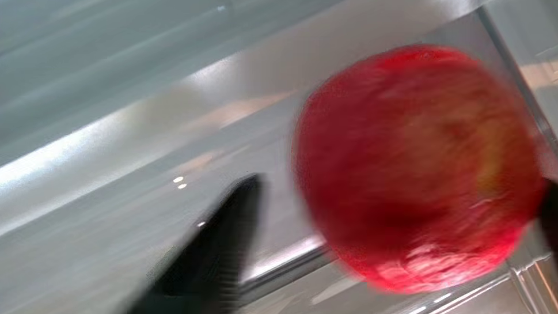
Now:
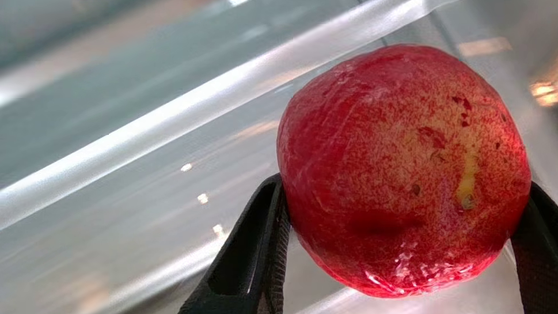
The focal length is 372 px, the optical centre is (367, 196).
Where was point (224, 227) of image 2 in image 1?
hidden
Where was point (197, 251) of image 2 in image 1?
out of view
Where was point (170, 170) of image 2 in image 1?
[74, 224]
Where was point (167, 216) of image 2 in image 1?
[73, 288]
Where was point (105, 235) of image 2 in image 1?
out of view
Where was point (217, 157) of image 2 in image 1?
[146, 205]
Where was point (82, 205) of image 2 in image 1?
out of view
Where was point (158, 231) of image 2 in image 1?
[61, 308]
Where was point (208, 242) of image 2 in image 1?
out of view
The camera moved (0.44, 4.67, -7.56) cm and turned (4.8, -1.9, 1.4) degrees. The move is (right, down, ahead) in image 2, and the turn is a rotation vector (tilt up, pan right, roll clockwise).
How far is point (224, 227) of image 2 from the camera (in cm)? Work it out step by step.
Match in image 1: hidden, so can't triangulate
Depth by eye ≈ 25.0 cm
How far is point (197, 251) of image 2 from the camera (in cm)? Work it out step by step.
Match in image 1: out of view, so can't triangulate
Depth by eye ≈ 24.8 cm
